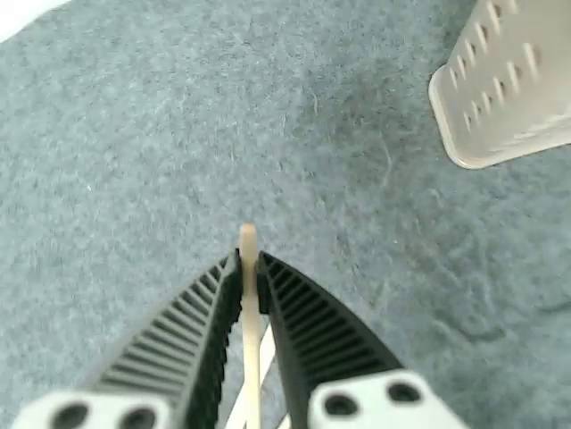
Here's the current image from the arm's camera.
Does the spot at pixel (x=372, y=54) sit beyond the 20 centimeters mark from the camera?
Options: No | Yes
Yes
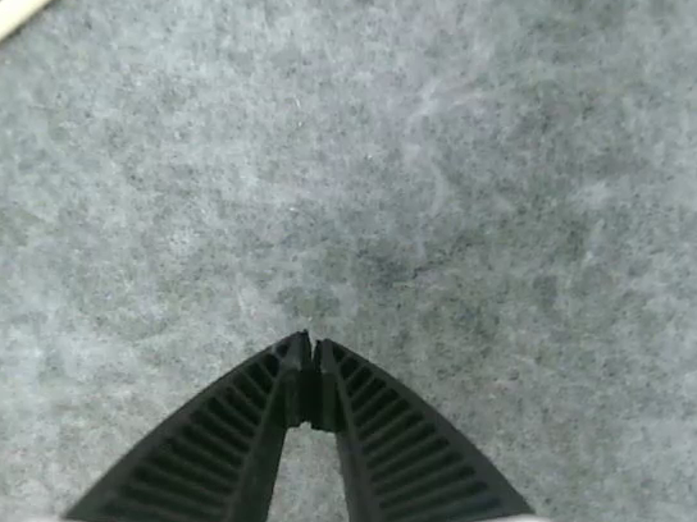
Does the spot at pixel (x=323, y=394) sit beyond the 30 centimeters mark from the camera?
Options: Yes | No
No
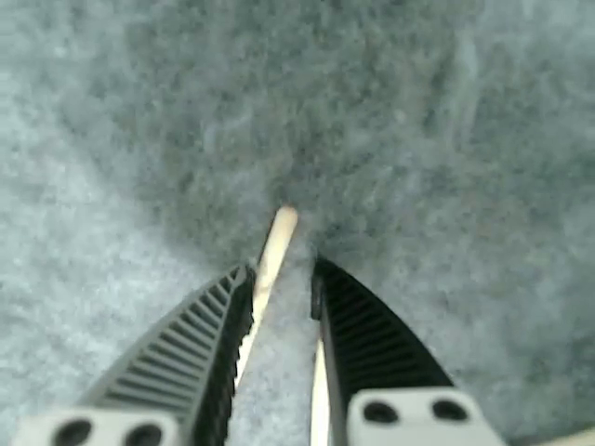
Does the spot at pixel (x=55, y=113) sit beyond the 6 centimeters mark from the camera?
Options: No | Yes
Yes
